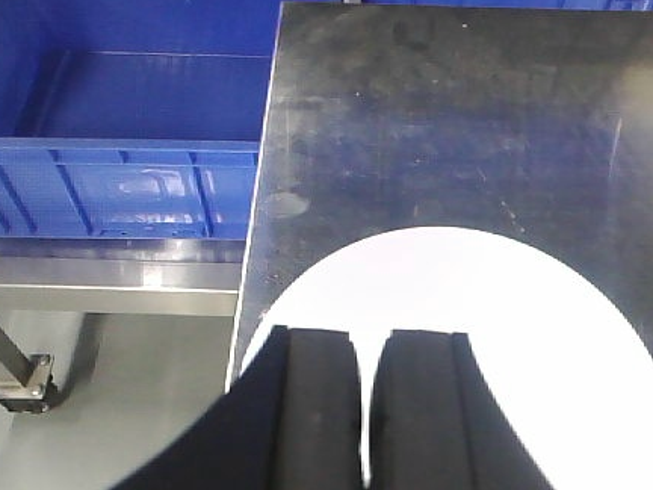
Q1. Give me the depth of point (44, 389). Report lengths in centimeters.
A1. 115 centimeters

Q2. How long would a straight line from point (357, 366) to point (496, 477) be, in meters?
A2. 0.03 meters

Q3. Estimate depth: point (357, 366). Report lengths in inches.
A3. 4 inches

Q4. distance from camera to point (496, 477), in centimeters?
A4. 8 centimeters

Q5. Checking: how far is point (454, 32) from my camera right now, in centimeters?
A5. 48 centimeters

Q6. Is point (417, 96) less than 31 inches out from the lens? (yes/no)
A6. yes

